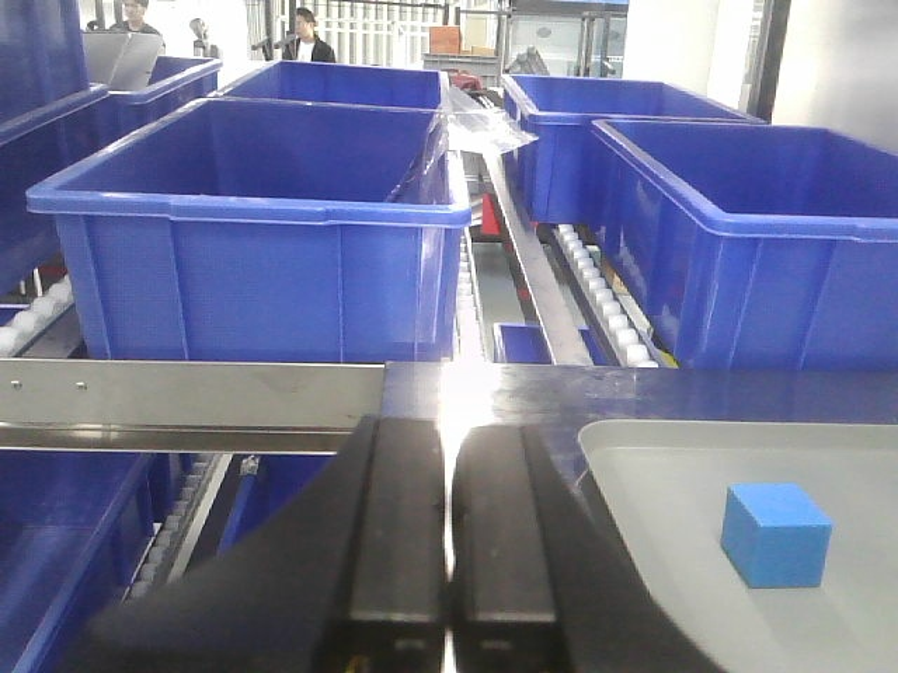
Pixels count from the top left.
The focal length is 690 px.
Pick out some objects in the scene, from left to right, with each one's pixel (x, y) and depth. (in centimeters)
large blue plastic bin: [76, 529], 110.2 cm
blue box: [167, 471], 118.1 cm
large blue plastic bin: [174, 82], 107.6 cm
large blue plastic bin: [218, 229], 55.1 cm
large blue plastic bin: [289, 80], 133.2 cm
clear plastic bag: [474, 128], 80.6 cm
large blue plastic bin: [547, 173], 101.1 cm
gray tray: [662, 484], 41.2 cm
large blue plastic bin: [741, 246], 57.2 cm
blue box: [773, 534], 32.0 cm

